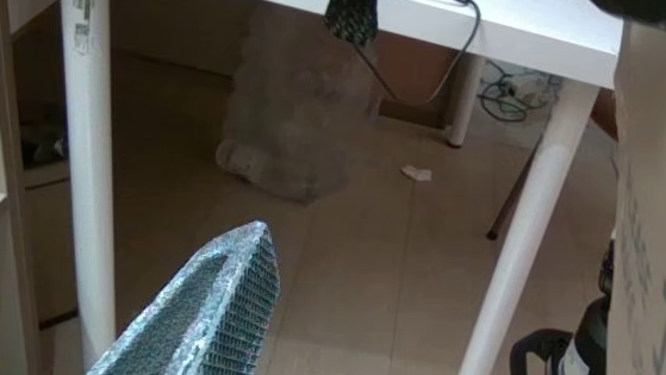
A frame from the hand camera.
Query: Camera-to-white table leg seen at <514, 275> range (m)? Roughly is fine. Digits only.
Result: 0.8
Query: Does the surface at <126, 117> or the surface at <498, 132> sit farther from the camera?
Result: surface at <498, 132>
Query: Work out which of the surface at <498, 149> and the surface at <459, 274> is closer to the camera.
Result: surface at <459, 274>
